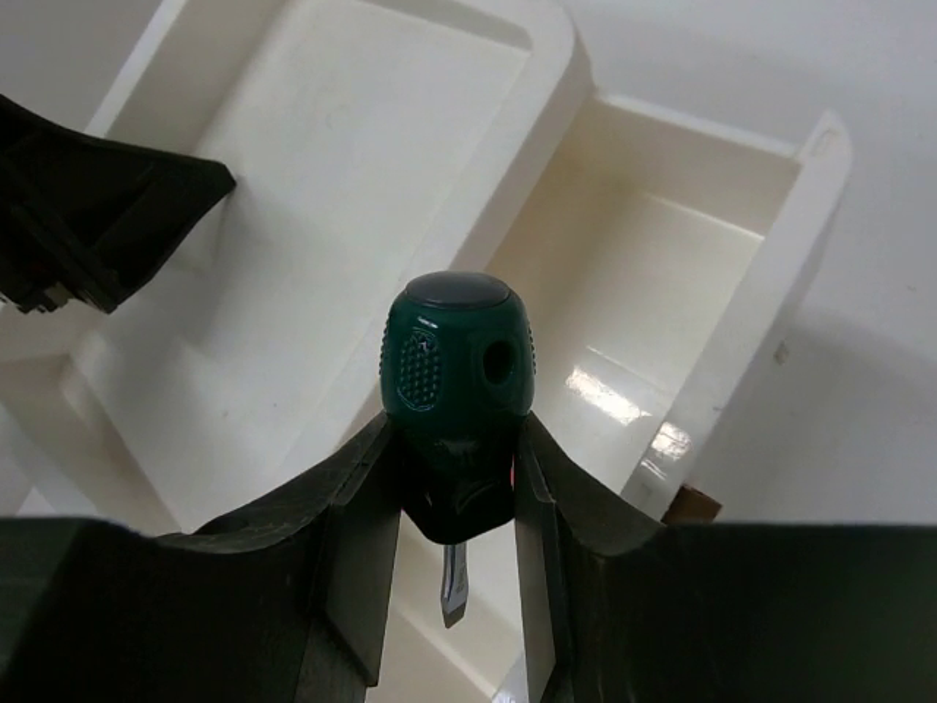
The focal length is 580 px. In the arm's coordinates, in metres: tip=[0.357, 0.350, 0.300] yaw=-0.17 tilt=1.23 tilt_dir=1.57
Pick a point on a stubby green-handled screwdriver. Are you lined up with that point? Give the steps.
Stubby green-handled screwdriver: pixel (454, 378)
Going straight down, the gripper lands at: (459, 421)
Offset right in the image ≈ 0.016 m
Offset up in the image ≈ 0.002 m
Image right, in the arm's axes = (cos(yaw), sin(yaw)) = (cos(-0.17), sin(-0.17)) = (0.986, -0.169)
Image up, in the arm's axes = (-sin(yaw), cos(yaw)) = (0.169, 0.986)
Move = offset right × image right + offset up × image up = 0.016 × (0.986, -0.169) + 0.002 × (0.169, 0.986) = (0.016, -0.001) m
Goal = tip + move = (0.357, 0.350) + (0.016, -0.001) = (0.373, 0.349) m
Distance to move = √(0.016² + (-0.001)²) = 0.016 m
Lined up (within 0.02 m)? 0.016 < 0.02, so yes
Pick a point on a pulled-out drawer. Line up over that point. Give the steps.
Pulled-out drawer: pixel (661, 292)
Going straight down, the gripper lands at: (459, 421)
Offset right in the image ≈ 0.038 m
Offset up in the image ≈ 0.074 m
Image right, in the arm's axes = (cos(yaw), sin(yaw)) = (cos(-0.17), sin(-0.17)) = (0.986, -0.169)
Image up, in the arm's axes = (-sin(yaw), cos(yaw)) = (0.169, 0.986)
Move = offset right × image right + offset up × image up = 0.038 × (0.986, -0.169) + 0.074 × (0.169, 0.986) = (0.050, 0.067) m
Goal = tip + move = (0.357, 0.350) + (0.050, 0.067) = (0.407, 0.417) m
Distance to move = √(0.050² + 0.067²) = 0.084 m
Already lined up (within 0.02 m)? 0.084 ≥ 0.02, so no
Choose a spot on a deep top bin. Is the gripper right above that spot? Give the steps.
Deep top bin: pixel (330, 191)
Going straight down, the gripper lands at: (459, 421)
Offset right in the image ≈ -0.079 m
Offset up in the image ≈ 0.109 m
Image right, in the arm's axes = (cos(yaw), sin(yaw)) = (cos(-0.17), sin(-0.17)) = (0.986, -0.169)
Image up, in the arm's axes = (-sin(yaw), cos(yaw)) = (0.169, 0.986)
Move = offset right × image right + offset up × image up = -0.079 × (0.986, -0.169) + 0.109 × (0.169, 0.986) = (-0.059, 0.121) m
Goal = tip + move = (0.357, 0.350) + (-0.059, 0.121) = (0.298, 0.471) m
Distance to move = √((-0.059)² + 0.121²) = 0.135 m
Lined up (within 0.02 m)? 0.135 ≥ 0.02, so no
